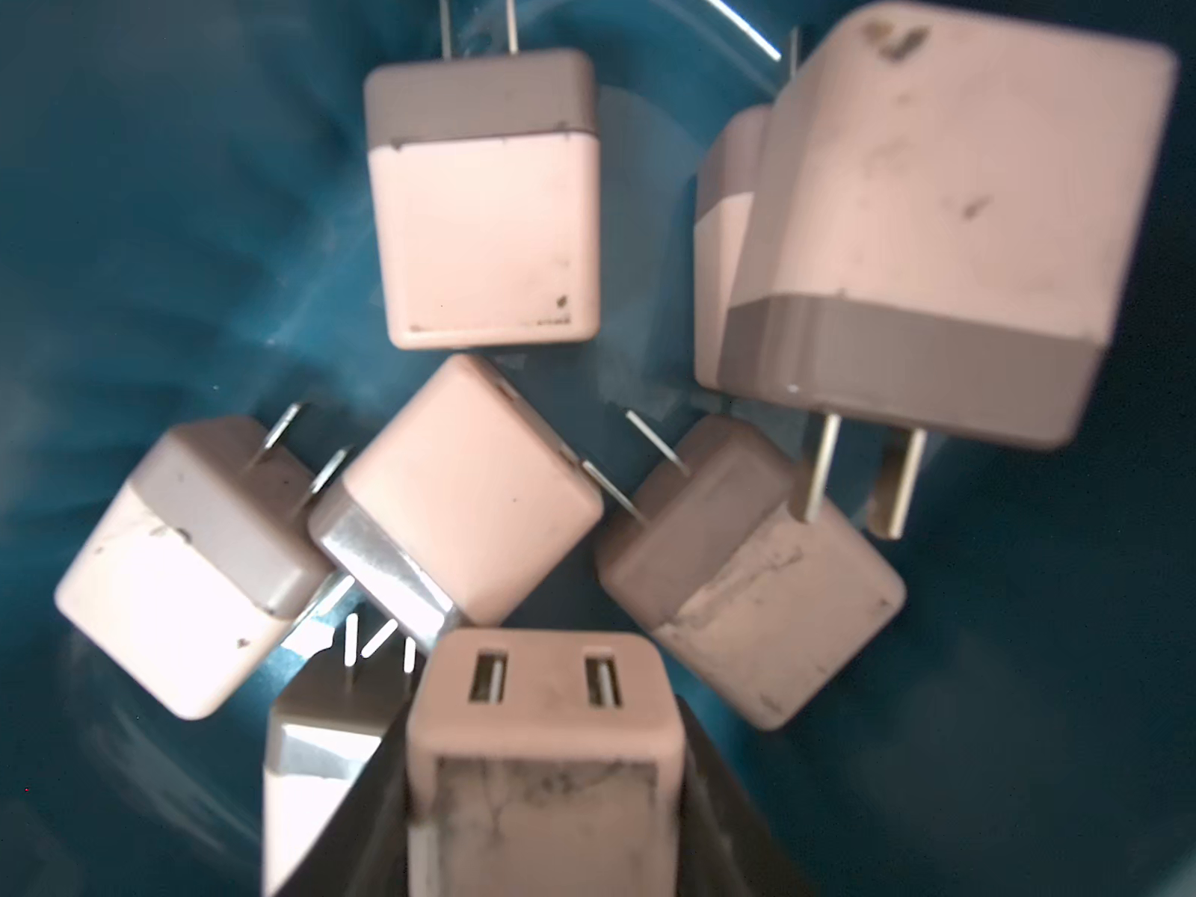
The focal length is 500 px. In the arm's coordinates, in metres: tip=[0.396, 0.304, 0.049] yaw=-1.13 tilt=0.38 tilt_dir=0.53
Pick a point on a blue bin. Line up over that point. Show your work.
Blue bin: at (119, 275)
Going straight down, the gripper lands at: (556, 730)
Error right in the image ≈ -0.077 m
Error up in the image ≈ 0.078 m
Image right, in the arm's axes = (cos(yaw), sin(yaw)) = (cos(-1.13), sin(-1.13)) = (0.427, -0.904)
Image up, in the arm's axes = (-sin(yaw), cos(yaw)) = (0.904, 0.427)
Move = error right × image right + error up × image up = -0.077 × (0.427, -0.904) + 0.078 × (0.904, 0.427) = (0.038, 0.103) m
New position = tip + move = (0.396, 0.304) + (0.038, 0.103) = (0.434, 0.407) m
Length of the move = √(0.038² + 0.103²) = 0.110 m
Lined up before moving (within 0.02 m)? 0.110 ≥ 0.02, so no
